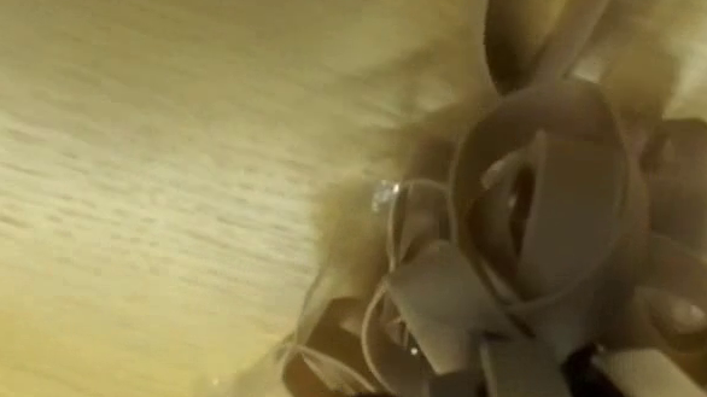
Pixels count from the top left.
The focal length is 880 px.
how far between the surface at [116, 48] and the surface at [529, 83]
Use cm.
About 9.8 cm, straight-line.

camera to the surface at [436, 19] distance pls
Use cm.
Maybe 20.2 cm.

How far is the surface at [145, 38] from where the picture was taken? Use cm.
21.3 cm, roughly.

Let me know the depth of the surface at [165, 52]. Use cm.
It's about 21.4 cm away.

What is the distance between the camera and the surface at [116, 48]? Use cm.
21.6 cm.

Find the depth of the surface at [529, 83]. Use cm.
The surface at [529, 83] sits about 20.3 cm away.

